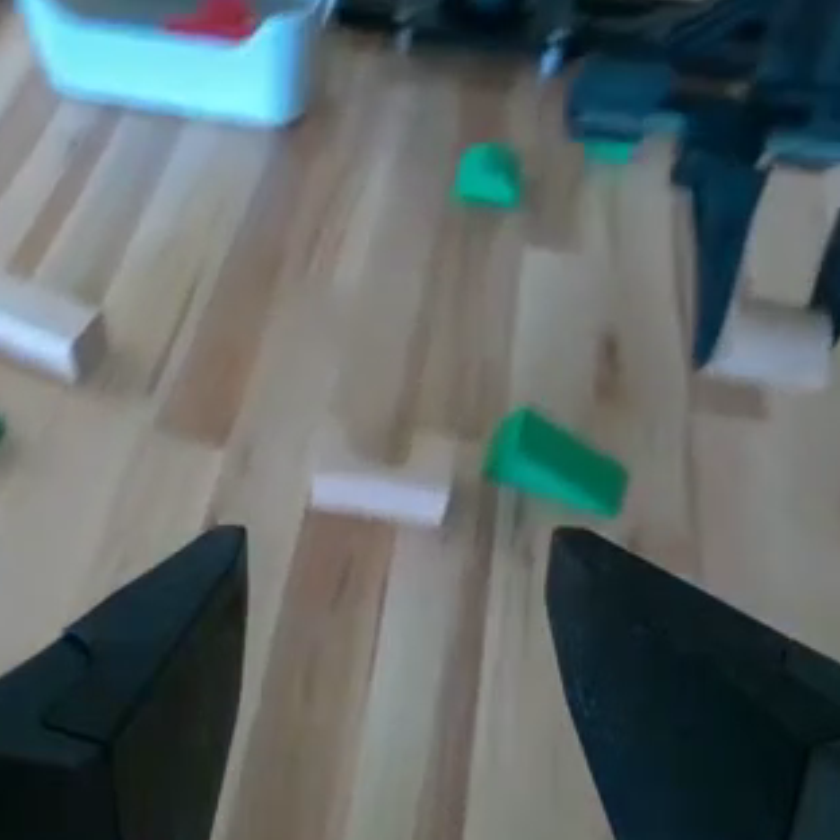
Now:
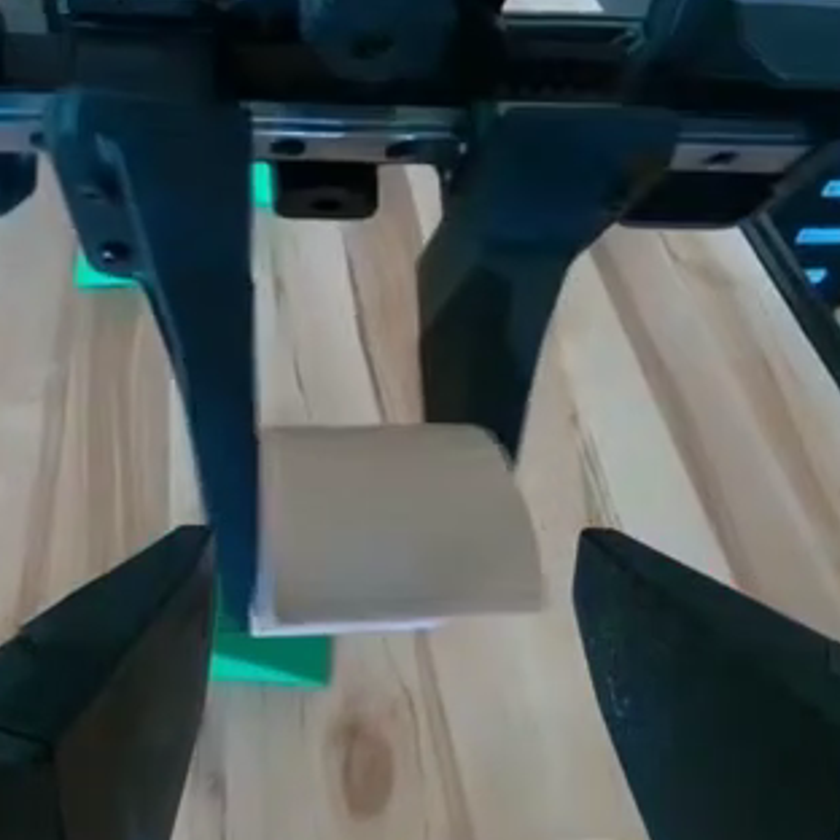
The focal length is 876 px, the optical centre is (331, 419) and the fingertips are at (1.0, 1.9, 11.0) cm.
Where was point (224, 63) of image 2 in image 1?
[752, 100]
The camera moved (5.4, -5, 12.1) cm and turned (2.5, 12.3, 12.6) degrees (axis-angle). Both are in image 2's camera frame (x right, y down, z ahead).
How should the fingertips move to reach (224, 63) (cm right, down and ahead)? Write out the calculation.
In image 1: (752, 100)
Lens distortion: small
Corrected for the turn = (752, 100) rotated by (-2.5, -12.3, -12.6) degrees = (469, 104)
Shift in x = 469 - 224 = 245 px
Pixels from centre = 469 - 331 = 138 px
Depth = (focal length * move right - pixels from centre * move ahead) / shift = (876 * 5.4 - 138 * 12.1) / 245 = (4730.4 - 1669.8) / 245 = 3060.6 / 245 = 12.5 cm
Right of the camera = (x - centre x) * depth / focal length = (224 - 331) * 12.5 / 876 = -1.5 cm
Down from the camera = (y - centre y) * depth / focal length = (63 - 419) * 12.5 / 876 = -5.1 cm
From the fingertips = (right, down, depth) - fingertips = (-1.5, -5.1, 12.5) - (1.0, 1.9, 11.0) = (-2.5, -7.0, 1.5) cm
If I closed now, would that point be between the fingertips? no
